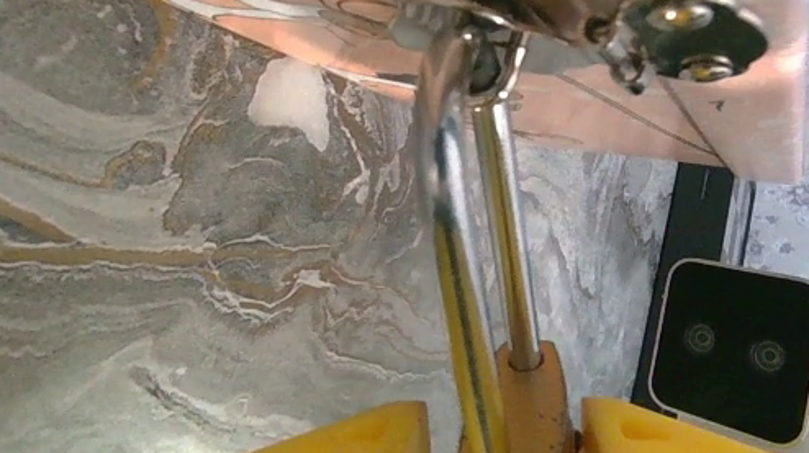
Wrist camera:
Query: If I want the fingers aimed exactly at the clasp near (469,0), how do I shift them without going forward? Tell me briefly.
Result: Move 3 millimeters left and 62 millimeters up.
